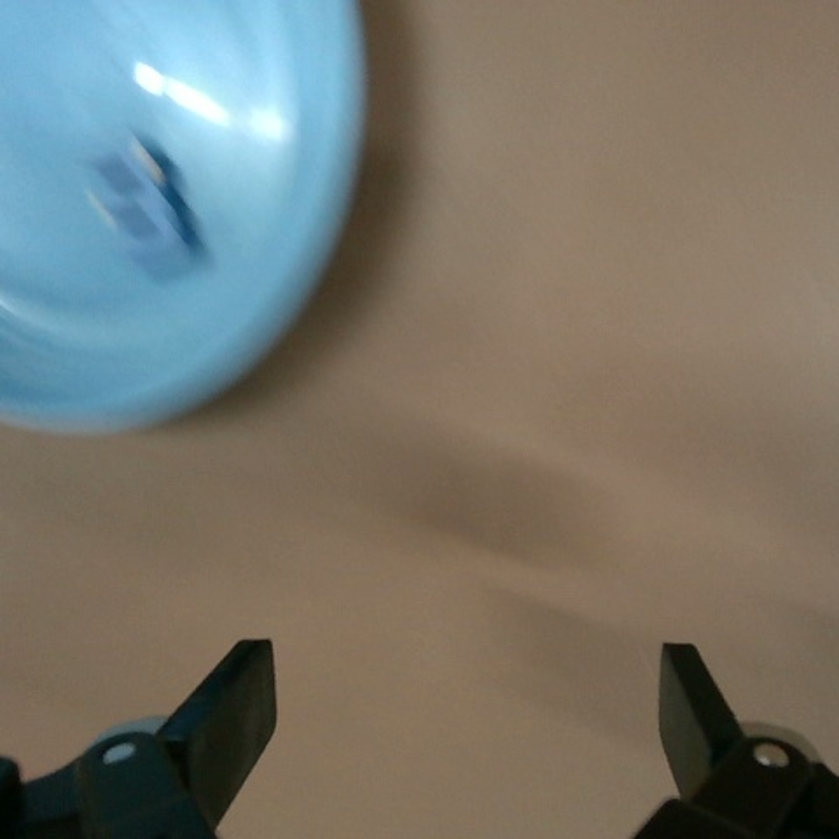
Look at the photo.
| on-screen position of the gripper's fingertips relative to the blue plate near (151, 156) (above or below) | below |
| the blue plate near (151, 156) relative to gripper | left: 9.9 centimeters, up: 14.1 centimeters, forward: 5.4 centimeters |
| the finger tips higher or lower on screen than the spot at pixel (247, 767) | higher |
